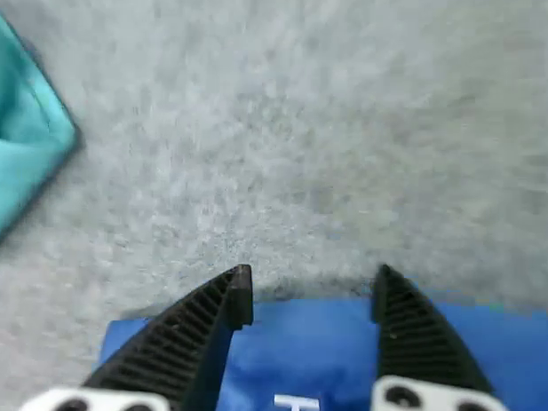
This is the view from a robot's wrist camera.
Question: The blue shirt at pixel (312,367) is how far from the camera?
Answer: The depth is 16.5 cm.

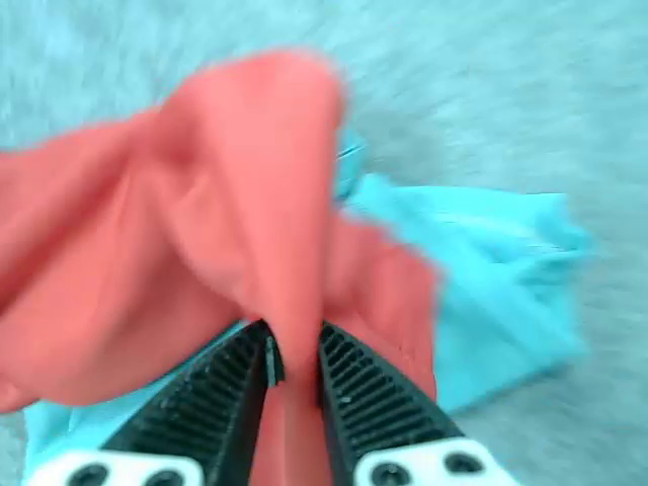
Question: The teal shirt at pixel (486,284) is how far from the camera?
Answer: The depth is 19.2 cm.

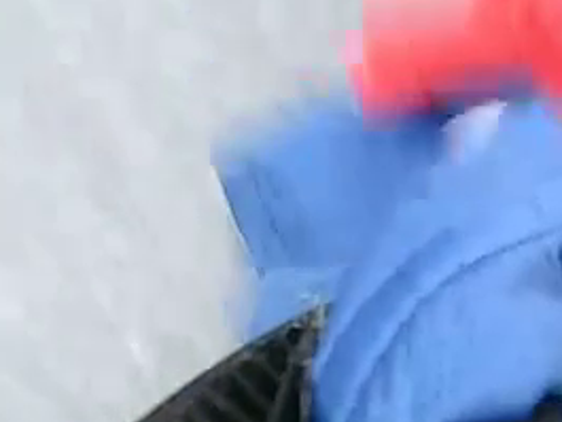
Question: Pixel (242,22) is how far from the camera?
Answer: The depth is 29.8 cm.

